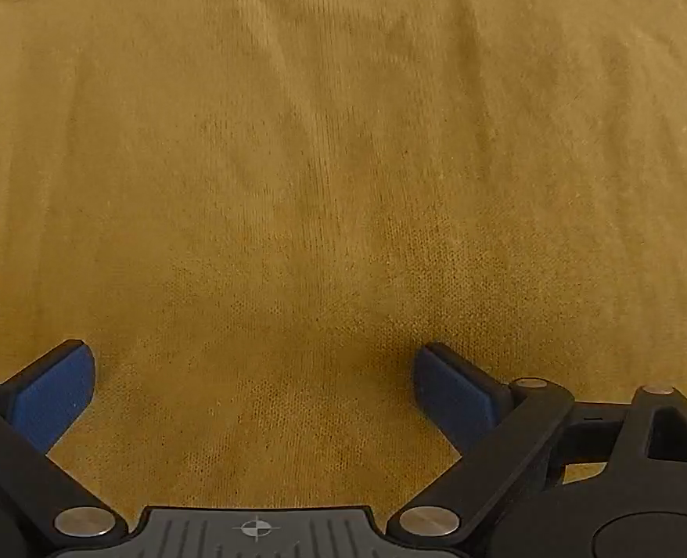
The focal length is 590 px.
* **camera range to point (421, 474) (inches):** 5.7
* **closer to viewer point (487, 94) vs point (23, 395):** point (23, 395)
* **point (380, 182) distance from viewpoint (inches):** 6.4
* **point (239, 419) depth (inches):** 5.8
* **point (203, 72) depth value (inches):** 6.8
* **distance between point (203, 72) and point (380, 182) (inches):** 2.6
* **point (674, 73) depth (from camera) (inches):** 6.8
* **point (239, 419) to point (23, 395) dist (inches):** 2.5
